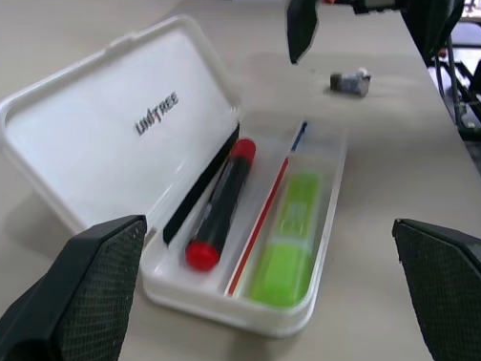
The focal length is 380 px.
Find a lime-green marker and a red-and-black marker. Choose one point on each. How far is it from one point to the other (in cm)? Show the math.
Lime-green marker: at (281, 281), depth ≈ 19.5 cm
Red-and-black marker: at (204, 247), depth ≈ 20.7 cm
Offset in the image plane ≈ 4.4 cm
Depth offset = 20.7 - 19.5 = 1.2 cm
Total distance = √(offset in the image plane² + depth offset²) = √(4.4² + 1.2²) = 4.6 cm
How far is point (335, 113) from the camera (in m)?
0.364
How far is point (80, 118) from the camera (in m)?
0.183
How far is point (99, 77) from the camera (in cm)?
19.7
